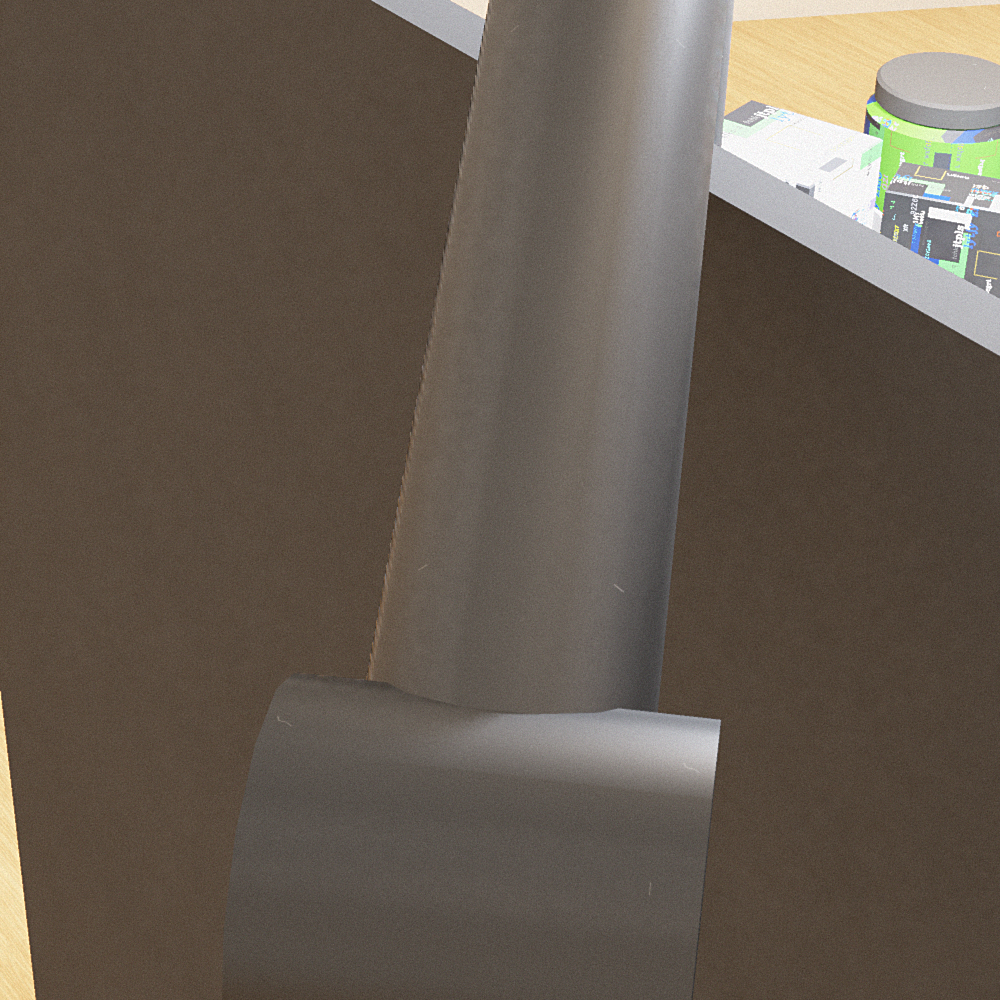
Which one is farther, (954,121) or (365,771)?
(954,121)

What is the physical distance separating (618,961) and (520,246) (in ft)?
0.533

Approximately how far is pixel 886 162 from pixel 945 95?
4.9 cm

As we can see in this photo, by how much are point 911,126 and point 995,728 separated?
77.8 cm

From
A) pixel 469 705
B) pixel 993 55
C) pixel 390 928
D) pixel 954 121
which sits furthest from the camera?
pixel 993 55

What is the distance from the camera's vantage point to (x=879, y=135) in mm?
1297

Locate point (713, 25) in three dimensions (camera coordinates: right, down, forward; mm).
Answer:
(50, -111, 543)

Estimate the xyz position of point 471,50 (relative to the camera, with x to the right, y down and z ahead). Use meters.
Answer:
(-0.008, -0.128, 0.658)

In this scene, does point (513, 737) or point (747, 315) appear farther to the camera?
point (747, 315)

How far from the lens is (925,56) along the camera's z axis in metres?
1.326

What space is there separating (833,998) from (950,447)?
7.40 inches

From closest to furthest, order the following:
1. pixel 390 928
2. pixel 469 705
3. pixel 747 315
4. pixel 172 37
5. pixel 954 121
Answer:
1. pixel 390 928
2. pixel 469 705
3. pixel 747 315
4. pixel 172 37
5. pixel 954 121

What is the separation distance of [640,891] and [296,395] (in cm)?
43.8

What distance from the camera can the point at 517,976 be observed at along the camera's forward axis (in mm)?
395

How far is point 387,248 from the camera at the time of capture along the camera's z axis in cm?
72.6

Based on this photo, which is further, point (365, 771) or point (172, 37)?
point (172, 37)

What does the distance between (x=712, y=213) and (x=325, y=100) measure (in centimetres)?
18.7

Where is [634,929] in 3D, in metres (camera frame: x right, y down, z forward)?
(0.023, 0.073, 0.393)

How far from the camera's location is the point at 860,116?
3.773 metres

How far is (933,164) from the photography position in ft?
4.208

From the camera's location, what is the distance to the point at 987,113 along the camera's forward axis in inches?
50.06

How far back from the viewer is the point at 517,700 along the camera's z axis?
1.392ft

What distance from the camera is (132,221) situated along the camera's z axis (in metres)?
0.877
